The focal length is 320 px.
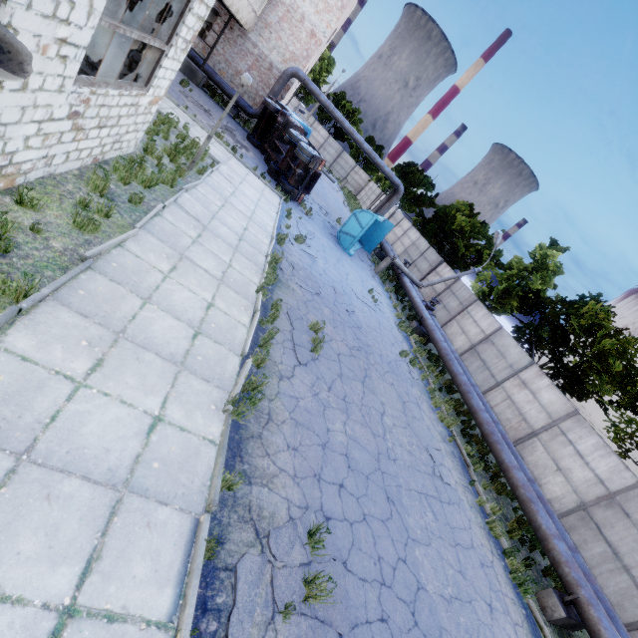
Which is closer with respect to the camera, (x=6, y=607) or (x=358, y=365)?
(x=6, y=607)

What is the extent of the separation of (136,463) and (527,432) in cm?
1509

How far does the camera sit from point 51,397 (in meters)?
3.63

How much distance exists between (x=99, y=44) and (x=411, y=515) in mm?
12777

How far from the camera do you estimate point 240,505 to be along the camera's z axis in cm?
437

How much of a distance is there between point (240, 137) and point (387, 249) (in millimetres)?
13517

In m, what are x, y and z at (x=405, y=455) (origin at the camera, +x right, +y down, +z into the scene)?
(2.29, 3.62, 8.48)

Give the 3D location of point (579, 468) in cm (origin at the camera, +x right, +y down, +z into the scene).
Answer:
(950, 543, 1162)

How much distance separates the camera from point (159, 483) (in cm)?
384

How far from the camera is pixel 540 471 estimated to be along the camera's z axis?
12461mm

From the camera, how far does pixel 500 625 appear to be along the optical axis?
6645 mm

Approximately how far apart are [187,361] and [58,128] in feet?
14.3

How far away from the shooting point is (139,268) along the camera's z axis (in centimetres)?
600

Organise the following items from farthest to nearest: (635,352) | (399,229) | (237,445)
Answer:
(399,229)
(635,352)
(237,445)

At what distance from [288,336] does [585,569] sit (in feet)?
34.0

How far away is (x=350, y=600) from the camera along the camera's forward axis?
4.60m

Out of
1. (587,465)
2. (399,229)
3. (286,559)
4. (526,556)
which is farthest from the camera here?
(399,229)

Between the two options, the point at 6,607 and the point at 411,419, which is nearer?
the point at 6,607

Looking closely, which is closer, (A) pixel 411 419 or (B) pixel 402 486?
(B) pixel 402 486

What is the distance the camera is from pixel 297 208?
18344 millimetres

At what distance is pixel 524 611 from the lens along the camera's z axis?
7.62m

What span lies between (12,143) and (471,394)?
48.6 ft

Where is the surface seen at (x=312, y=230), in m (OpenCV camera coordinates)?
(-0.35, -4.82, 17.44)
